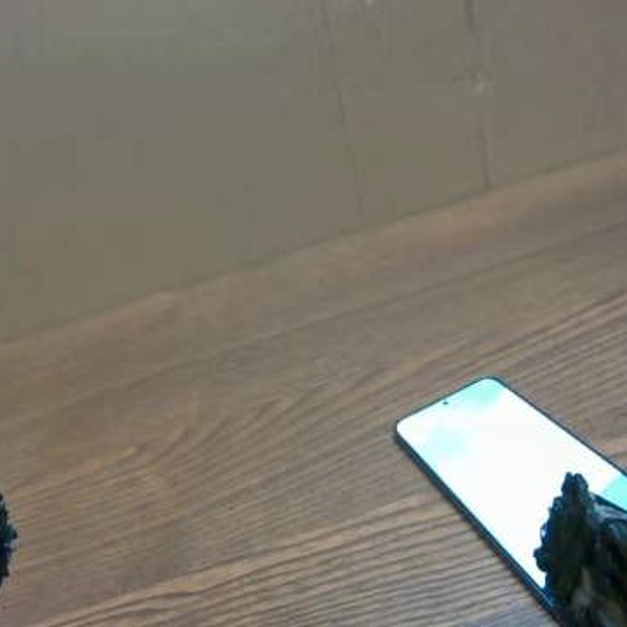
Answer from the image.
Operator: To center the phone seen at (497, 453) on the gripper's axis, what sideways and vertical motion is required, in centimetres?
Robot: Right 11.4 cm and down 13.0 cm.
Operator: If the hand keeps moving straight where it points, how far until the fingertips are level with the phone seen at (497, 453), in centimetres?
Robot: 17.1 cm.
